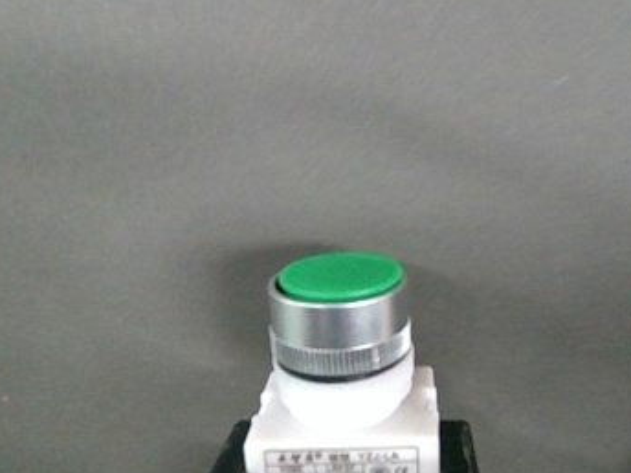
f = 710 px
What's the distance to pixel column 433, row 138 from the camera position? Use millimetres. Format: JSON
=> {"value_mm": 152}
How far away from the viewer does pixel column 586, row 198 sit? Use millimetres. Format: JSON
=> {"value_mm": 152}
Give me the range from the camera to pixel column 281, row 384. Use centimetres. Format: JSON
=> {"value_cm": 14.4}
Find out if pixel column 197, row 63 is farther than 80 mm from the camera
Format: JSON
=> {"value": true}
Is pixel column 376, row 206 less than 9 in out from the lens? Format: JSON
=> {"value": true}
